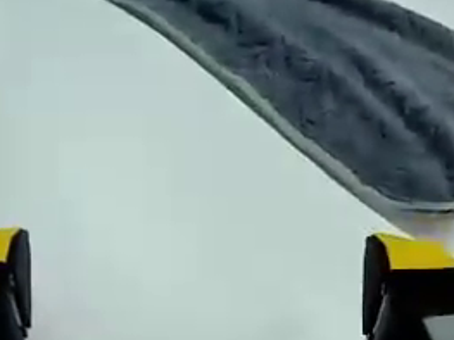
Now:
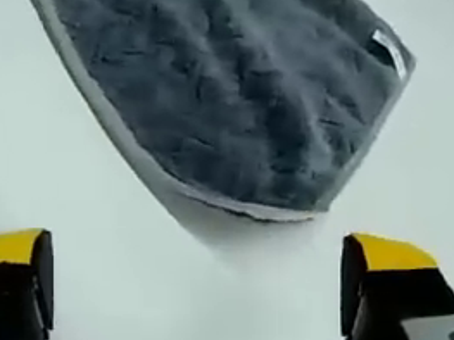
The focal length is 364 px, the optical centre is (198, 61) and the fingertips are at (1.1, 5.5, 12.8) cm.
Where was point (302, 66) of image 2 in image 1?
[436, 97]
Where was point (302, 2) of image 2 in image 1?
[413, 42]
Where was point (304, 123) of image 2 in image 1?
out of view
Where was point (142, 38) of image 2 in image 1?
[327, 99]
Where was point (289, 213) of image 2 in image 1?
out of view
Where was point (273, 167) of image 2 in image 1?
[446, 177]
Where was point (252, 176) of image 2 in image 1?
[437, 186]
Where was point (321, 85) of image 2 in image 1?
[453, 109]
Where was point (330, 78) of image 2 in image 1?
out of view
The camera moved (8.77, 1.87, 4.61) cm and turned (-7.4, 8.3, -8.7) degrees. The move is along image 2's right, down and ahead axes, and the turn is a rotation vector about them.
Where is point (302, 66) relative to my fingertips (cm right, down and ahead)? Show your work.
Match in image 1: (436, 97)
Lens distortion: too large to triangulate
Depth ~ 24.9 cm
Right of the camera ~ 7.4 cm
Down from the camera ~ 0.4 cm
From the fingertips = (right, down, depth) - fingertips = (7.4, 0.4, 24.9) - (1.1, 5.5, 12.8) = (6.3, -5.1, 12.1) cm
Is that point where the fingertips would close? no
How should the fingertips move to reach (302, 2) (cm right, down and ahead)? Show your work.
Match in image 1: (413, 42)
Lens distortion: too large to triangulate
Depth ~ 32.6 cm
Right of the camera ~ 9.8 cm
Down from the camera ~ -5.5 cm
From the fingertips = (right, down, depth) - fingertips = (9.8, -5.5, 32.6) - (1.1, 5.5, 12.8) = (8.7, -11.0, 19.8) cm
Is that point where the fingertips would close? no
